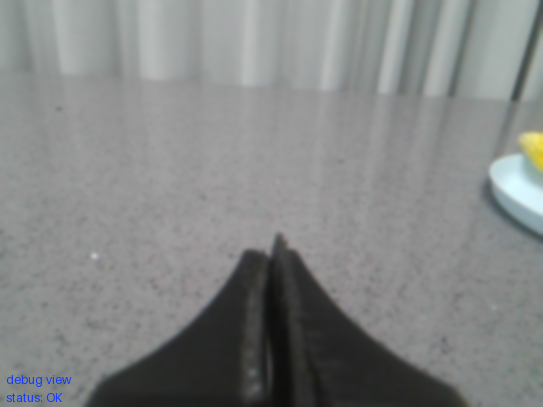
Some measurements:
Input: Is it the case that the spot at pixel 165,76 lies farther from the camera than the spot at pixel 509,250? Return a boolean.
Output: True
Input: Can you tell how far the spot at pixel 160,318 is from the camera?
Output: Depth: 209 millimetres.
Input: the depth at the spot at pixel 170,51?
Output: 703 millimetres, roughly.
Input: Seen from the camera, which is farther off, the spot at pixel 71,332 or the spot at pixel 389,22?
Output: That's the spot at pixel 389,22.
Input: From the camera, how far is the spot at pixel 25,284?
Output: It's about 227 millimetres away.
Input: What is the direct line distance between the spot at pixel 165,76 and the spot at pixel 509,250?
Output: It comes to 597 millimetres.
